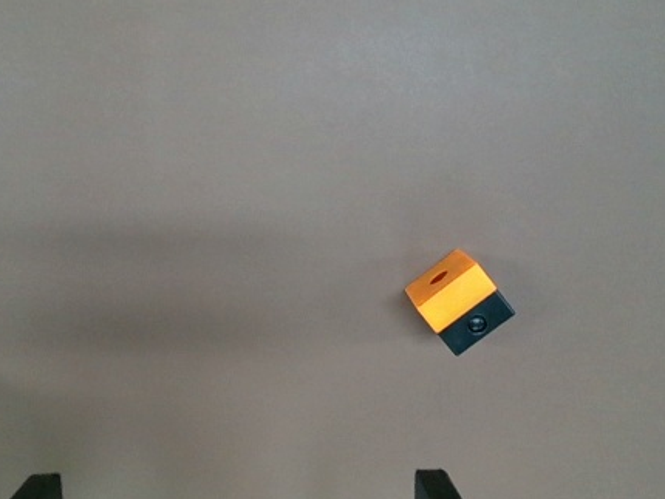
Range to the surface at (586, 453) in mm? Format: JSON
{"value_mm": 703}

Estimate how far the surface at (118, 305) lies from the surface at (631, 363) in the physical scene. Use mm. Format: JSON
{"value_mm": 570}

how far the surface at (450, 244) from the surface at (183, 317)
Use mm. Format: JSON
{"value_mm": 300}

